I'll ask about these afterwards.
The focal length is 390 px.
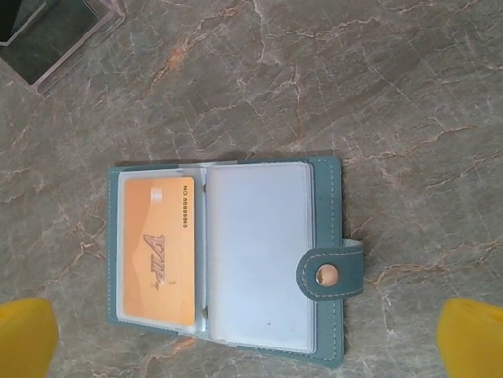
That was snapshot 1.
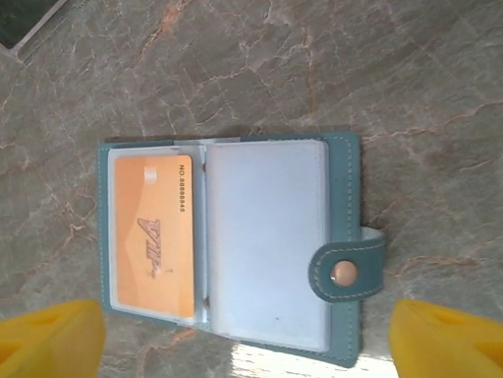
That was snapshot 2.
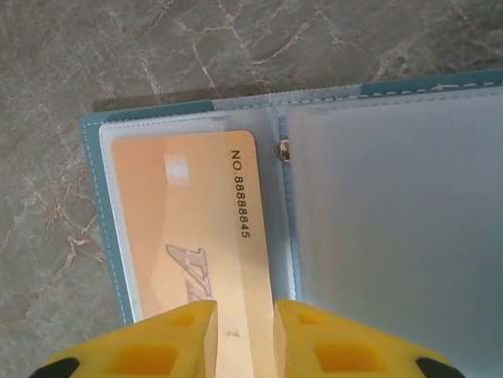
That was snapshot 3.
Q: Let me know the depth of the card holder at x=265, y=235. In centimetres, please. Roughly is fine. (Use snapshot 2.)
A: Maybe 18 centimeters.
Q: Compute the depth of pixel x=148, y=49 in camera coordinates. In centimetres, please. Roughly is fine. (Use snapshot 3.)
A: Looks like 12 centimeters.
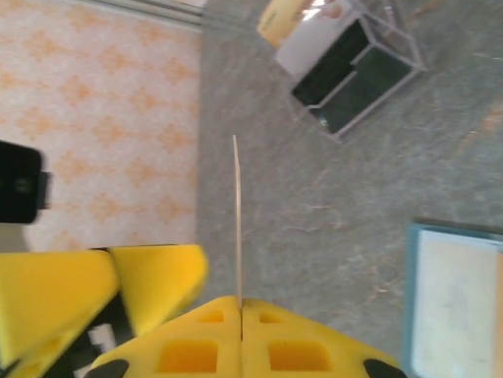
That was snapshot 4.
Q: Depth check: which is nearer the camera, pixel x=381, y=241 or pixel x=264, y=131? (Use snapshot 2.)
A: Pixel x=381, y=241 is closer.
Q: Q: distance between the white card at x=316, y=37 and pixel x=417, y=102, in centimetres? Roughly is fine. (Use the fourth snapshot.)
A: Around 10 centimeters.
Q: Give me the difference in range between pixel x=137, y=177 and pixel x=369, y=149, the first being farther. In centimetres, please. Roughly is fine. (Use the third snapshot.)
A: by 4 centimeters
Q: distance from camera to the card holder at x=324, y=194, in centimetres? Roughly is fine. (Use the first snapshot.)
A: About 19 centimeters from the camera.
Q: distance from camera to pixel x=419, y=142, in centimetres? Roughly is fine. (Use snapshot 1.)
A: It's about 18 centimeters away.
